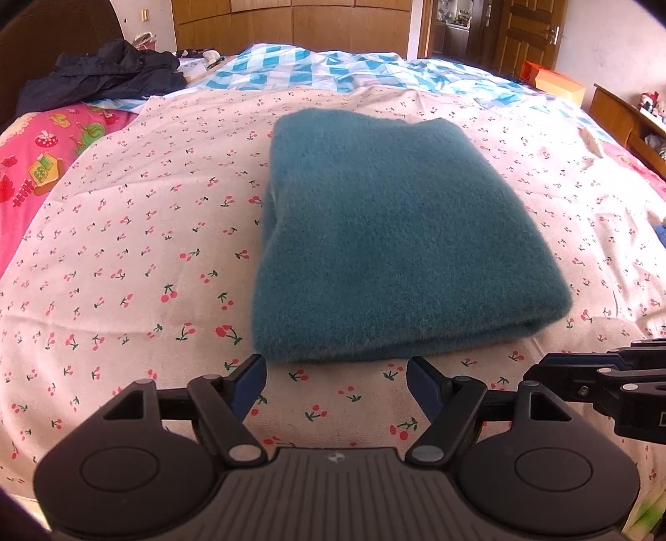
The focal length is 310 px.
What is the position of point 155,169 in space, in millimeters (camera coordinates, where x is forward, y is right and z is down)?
(323, -228, -151)

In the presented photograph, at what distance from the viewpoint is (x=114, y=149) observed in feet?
1.255

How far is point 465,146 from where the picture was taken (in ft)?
0.861

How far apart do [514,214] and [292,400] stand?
7.51 inches

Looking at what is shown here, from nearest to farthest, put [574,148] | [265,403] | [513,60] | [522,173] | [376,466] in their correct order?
1. [376,466]
2. [265,403]
3. [522,173]
4. [574,148]
5. [513,60]

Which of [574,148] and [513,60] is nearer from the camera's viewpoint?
[574,148]

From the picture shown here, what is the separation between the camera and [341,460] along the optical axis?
0.184ft

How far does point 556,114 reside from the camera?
0.656 metres

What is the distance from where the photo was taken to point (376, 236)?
0.602 feet

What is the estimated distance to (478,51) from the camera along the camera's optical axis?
8.046 ft

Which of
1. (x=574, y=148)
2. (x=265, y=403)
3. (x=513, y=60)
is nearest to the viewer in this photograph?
(x=265, y=403)

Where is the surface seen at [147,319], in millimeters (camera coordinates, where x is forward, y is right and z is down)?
(198, -138, 23)

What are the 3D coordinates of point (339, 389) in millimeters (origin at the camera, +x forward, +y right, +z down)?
(176, 2, 59)

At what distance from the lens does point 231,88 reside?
577 millimetres

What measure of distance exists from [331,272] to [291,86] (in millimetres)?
574

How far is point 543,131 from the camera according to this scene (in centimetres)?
49.2

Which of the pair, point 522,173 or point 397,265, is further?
point 522,173

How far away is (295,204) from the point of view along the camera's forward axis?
0.191 m

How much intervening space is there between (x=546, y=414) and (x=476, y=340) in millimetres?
121

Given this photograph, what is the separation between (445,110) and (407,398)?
49.3cm

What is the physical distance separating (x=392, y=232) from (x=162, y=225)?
0.221 m

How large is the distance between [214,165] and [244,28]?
2.046m

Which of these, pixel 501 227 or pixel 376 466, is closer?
pixel 376 466
